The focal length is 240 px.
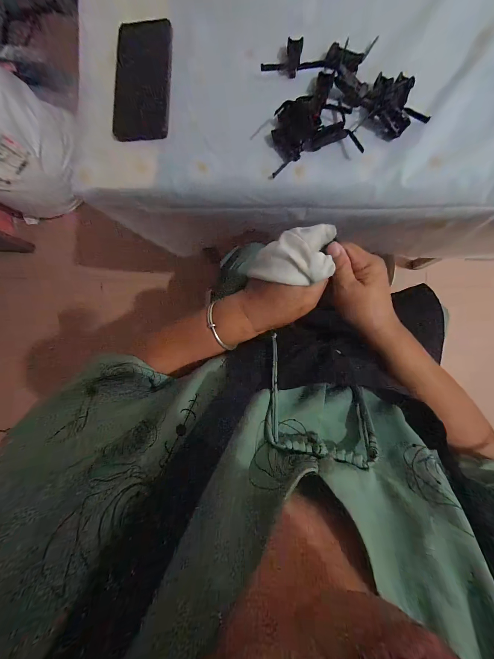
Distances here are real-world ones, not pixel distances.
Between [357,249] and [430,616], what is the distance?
26.6cm

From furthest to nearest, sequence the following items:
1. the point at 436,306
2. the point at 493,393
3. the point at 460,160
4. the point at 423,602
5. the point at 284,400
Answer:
the point at 493,393
the point at 436,306
the point at 460,160
the point at 284,400
the point at 423,602

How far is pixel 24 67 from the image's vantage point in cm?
92.4

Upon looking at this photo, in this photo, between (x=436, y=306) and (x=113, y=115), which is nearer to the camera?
(x=113, y=115)

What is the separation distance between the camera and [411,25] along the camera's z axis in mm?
342

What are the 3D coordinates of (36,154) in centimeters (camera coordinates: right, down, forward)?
(-61.8, -51.4, 70.2)

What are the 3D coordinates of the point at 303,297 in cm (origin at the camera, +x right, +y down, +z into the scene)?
(5.7, -3.3, 24.2)

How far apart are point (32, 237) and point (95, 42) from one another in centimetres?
93.5

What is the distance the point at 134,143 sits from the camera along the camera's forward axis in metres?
0.337

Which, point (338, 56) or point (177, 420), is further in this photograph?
point (338, 56)

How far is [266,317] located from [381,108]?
30.8cm

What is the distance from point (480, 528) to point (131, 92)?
60.0cm

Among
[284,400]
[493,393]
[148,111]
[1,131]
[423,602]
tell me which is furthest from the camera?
[493,393]

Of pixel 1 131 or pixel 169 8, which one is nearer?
pixel 169 8

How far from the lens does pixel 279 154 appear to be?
32.0 cm

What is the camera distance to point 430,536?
0.145 metres

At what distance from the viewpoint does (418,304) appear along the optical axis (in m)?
0.432

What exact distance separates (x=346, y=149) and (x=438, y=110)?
11.4 centimetres

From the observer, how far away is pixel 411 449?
7.80 inches

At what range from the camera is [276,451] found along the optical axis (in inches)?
7.40

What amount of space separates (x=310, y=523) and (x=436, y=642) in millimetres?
70

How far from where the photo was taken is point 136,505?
0.144m

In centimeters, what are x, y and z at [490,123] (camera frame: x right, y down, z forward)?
(30.6, -25.8, 29.9)
